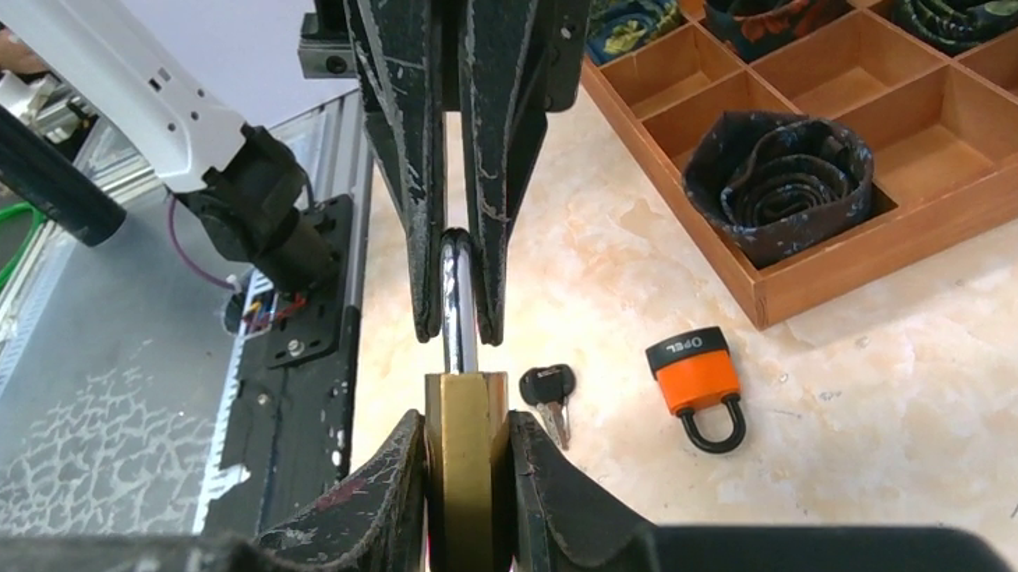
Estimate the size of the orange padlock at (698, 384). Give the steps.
Real size ≈ 7.0 cm
Edges: (682, 335), (720, 452)
Apparent size = √((720 - 682)² + (452 - 335)²) = 123 px
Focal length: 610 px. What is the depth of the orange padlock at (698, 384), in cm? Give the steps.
Depth = focal length × real size / apparent size = 610 × 7.0 / 123 = 34.7 cm
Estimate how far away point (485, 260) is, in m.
0.123
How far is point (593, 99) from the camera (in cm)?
54.6
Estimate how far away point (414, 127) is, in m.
0.118
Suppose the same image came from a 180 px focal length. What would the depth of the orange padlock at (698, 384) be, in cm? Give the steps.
Depth = focal length × real size / apparent size = 180 × 7.0 / 123 = 10.2 cm
